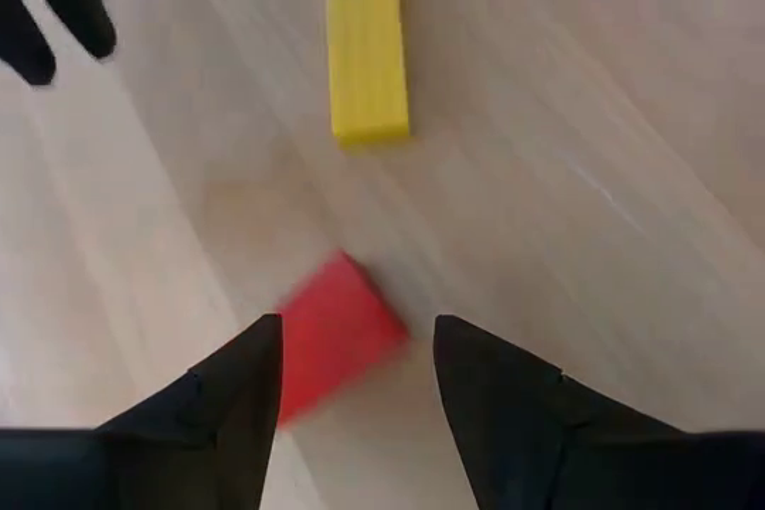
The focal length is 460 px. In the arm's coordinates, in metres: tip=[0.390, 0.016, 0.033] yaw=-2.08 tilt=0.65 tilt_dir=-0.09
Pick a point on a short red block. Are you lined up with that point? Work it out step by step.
Short red block: at (339, 333)
Going straight down, the gripper lands at: (375, 343)
Gap right in the picture ≈ -0.010 m
Gap up in the picture ≈ 0.002 m
Picture right, in the arm's axes = (cos(yaw), sin(yaw)) = (cos(-2.08), sin(-2.08)) = (-0.487, -0.873)
Picture up, in the arm's axes = (-sin(yaw), cos(yaw)) = (0.873, -0.487)
Move = gap right × picture right + gap up × picture up = -0.010 × (-0.487, -0.873) + 0.002 × (0.873, -0.487) = (0.007, 0.008) m
Target = tip + move = (0.390, 0.016) + (0.007, 0.008) = (0.397, 0.024) m
Length of the move = √(0.007² + 0.008²) = 0.011 m
Lined up (within 0.02 m)? 0.011 < 0.02, so yes
